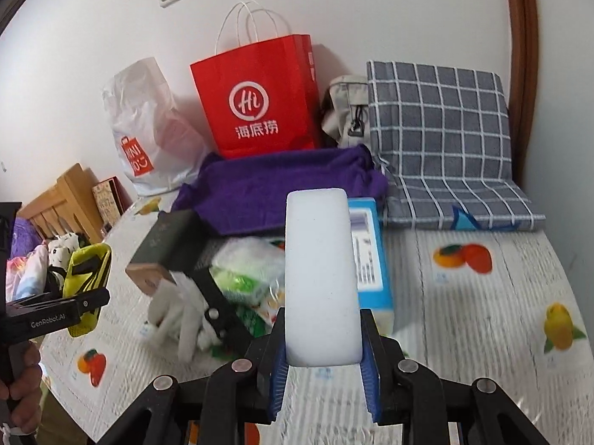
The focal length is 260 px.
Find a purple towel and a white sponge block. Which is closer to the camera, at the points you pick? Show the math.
Purple towel: pixel (240, 196), depth ≈ 46.7 cm
White sponge block: pixel (320, 279), depth ≈ 10.6 cm
Depths: 10.6 < 46.7
Closer to the camera: white sponge block
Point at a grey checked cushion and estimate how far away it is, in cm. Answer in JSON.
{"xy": [439, 123], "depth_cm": 38.2}
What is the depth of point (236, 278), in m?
0.283
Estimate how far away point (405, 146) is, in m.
0.403
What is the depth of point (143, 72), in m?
0.337
